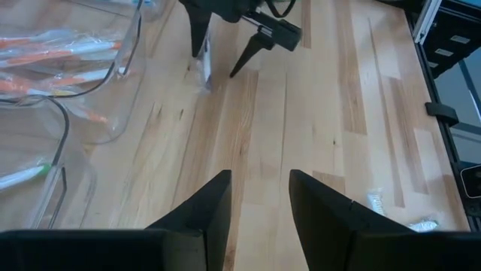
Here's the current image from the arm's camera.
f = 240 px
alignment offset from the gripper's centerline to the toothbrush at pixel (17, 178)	left: 23.0 centimetres, down: 6.2 centimetres
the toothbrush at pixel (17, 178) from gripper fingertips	26.2 centimetres
